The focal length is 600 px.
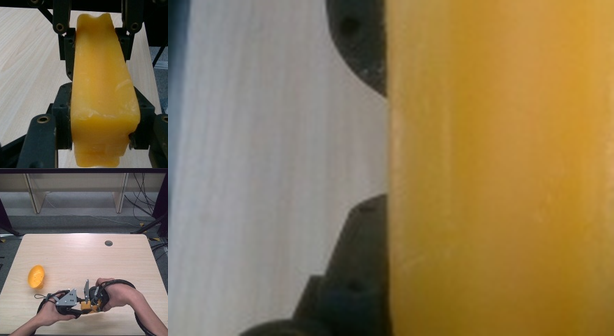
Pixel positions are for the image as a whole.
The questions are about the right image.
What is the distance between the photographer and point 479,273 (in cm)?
6.2

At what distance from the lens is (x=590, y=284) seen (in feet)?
0.204

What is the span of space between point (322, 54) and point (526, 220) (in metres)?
0.131

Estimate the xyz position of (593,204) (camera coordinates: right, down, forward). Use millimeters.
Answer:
(21, 4, 61)

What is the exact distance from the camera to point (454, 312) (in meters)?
0.063

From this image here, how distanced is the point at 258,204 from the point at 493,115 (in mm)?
141

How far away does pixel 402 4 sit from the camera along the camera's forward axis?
63mm

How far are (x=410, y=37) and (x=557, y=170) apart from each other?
0.067ft

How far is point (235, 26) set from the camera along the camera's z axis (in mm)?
180

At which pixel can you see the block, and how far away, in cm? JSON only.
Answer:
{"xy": [521, 201], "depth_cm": 6.1}

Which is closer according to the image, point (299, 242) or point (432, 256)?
point (432, 256)

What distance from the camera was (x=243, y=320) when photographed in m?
0.196

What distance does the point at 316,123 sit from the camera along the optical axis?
7.41 inches

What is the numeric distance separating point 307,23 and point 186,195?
6.5 cm

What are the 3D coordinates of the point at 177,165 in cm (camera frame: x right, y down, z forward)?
(-6.4, -0.1, 18.9)

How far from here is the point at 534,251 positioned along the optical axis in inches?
2.41
